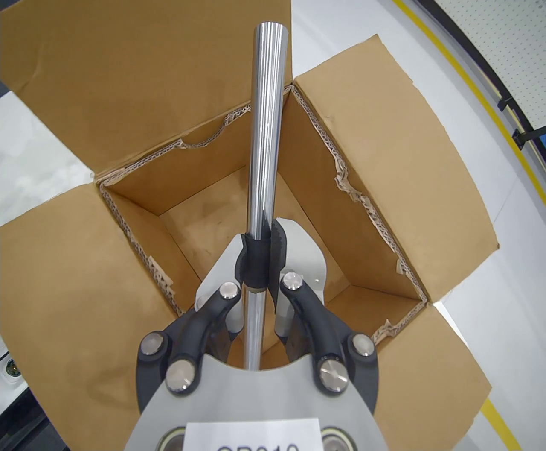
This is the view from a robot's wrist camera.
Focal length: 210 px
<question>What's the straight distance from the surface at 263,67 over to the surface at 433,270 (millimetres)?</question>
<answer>271 mm</answer>
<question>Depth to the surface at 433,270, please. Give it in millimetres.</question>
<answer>231 mm</answer>
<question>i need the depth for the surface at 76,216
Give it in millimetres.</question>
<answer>177 mm</answer>
